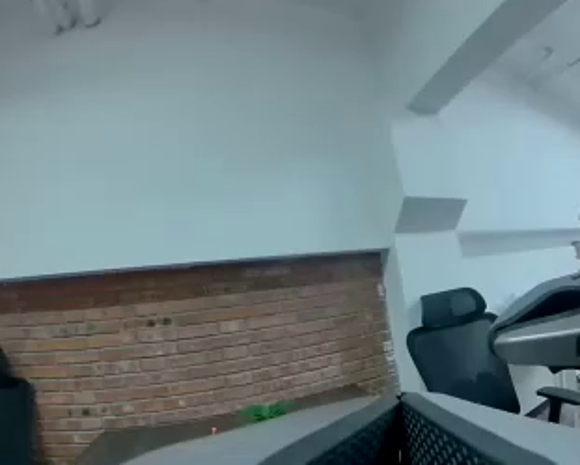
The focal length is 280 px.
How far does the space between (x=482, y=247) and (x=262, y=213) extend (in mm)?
1416

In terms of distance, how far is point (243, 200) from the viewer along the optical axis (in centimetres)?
129.4

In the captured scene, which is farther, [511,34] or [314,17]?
[314,17]

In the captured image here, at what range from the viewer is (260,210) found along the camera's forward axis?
129.7 centimetres

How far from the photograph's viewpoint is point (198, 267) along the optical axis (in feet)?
4.352

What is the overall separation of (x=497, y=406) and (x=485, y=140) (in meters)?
1.816

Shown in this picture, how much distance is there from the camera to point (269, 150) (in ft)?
4.506

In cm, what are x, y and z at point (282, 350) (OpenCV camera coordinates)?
(-5.6, 53.5, 128.1)

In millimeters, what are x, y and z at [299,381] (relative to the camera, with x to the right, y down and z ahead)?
(8, 689, 1250)

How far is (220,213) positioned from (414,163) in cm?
91.1

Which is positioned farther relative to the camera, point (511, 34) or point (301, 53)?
point (301, 53)

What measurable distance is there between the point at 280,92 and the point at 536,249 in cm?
219.6

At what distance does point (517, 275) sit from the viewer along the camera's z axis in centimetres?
157.2

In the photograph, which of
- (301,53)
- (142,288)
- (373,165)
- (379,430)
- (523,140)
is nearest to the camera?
(379,430)

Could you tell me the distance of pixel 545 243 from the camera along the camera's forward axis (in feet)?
5.588

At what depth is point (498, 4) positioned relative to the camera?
0.673 meters

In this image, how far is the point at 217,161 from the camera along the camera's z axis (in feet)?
4.333
